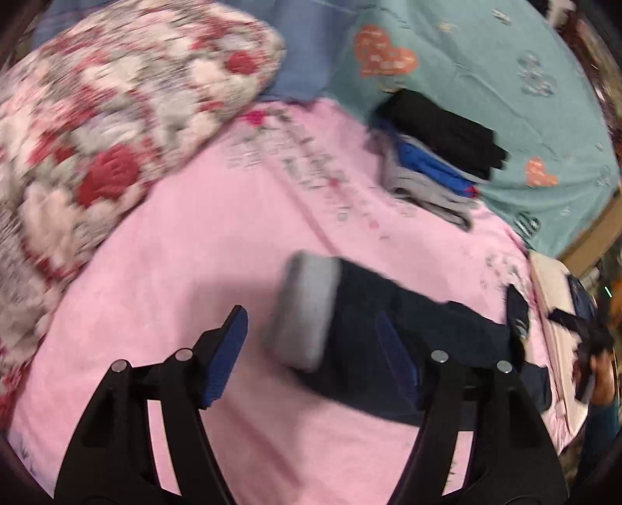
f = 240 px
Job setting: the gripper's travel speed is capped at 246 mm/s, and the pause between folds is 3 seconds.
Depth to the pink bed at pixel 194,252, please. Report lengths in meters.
0.223 metres
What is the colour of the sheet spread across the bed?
Pink
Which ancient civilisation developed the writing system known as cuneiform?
Cuneiform was developed by the Sumerians of Mesopotamia.
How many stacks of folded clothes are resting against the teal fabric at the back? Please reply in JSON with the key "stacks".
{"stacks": 1}
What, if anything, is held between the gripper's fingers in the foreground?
Nothing appears to be held
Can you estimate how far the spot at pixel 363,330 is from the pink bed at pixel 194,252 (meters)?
0.180 metres
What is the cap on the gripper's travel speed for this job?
246 mm/s
